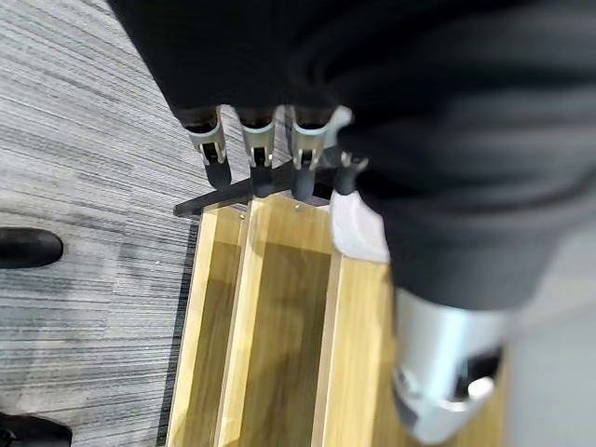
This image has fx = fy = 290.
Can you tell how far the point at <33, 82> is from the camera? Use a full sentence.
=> The point at <33, 82> appears at a camera distance of 501 millimetres.
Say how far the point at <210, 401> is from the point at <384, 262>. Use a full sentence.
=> The real-world distance between the point at <210, 401> and the point at <384, 262> is approximately 476 millimetres.
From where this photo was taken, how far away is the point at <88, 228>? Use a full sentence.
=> By my estimate, the point at <88, 228> is 552 millimetres from the camera.
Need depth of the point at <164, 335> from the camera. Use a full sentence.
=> From the viewpoint of this photo, the point at <164, 335> is 637 millimetres away.
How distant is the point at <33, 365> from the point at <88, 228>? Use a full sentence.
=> The point at <88, 228> and the point at <33, 365> are 252 millimetres apart.
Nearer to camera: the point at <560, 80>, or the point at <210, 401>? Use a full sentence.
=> Of the point at <560, 80> and the point at <210, 401>, the shallower in depth is the point at <560, 80>.
